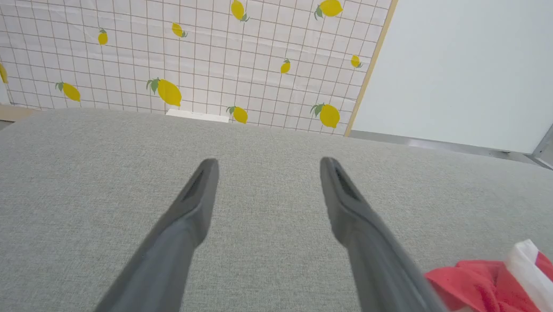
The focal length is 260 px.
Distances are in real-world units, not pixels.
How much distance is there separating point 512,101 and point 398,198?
1.352m

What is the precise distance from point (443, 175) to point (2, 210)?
546 millimetres

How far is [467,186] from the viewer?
1.321 feet

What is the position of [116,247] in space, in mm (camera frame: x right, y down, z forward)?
(-129, 74, 201)

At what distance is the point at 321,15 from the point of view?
0.805 meters

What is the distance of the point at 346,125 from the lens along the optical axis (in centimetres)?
102.2

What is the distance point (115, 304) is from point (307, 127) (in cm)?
97.4

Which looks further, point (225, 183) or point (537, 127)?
point (537, 127)

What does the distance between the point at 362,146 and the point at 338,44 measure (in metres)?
0.539

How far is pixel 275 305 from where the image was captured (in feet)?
0.635

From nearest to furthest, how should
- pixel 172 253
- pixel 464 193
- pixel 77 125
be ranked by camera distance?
pixel 172 253 → pixel 77 125 → pixel 464 193

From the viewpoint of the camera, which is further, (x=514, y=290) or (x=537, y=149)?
(x=537, y=149)

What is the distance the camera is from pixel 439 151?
521 mm

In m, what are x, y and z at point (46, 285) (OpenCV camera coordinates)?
(-0.161, 0.091, 0.167)

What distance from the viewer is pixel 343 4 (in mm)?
797

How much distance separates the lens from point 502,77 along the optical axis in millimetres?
1169

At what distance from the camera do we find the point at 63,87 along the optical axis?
2.724ft
